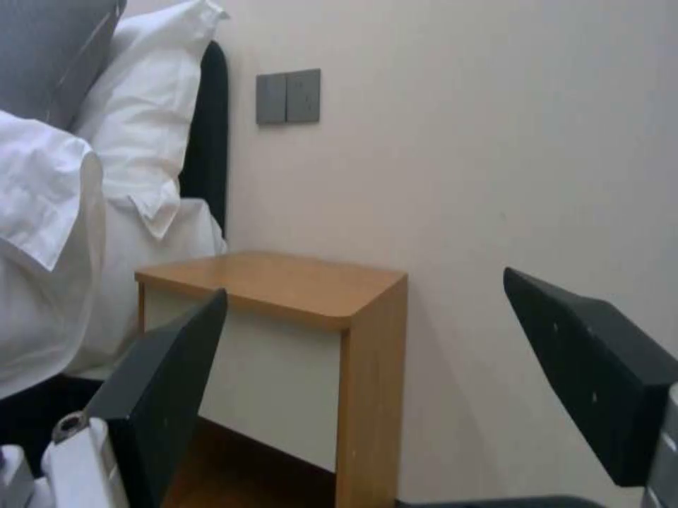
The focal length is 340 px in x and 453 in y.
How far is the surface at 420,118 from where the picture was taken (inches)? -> 27.2
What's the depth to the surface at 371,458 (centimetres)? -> 55.8
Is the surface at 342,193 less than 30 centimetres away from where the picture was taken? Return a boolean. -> false
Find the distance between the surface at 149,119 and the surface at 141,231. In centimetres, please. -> 19.5
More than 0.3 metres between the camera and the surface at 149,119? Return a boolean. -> true
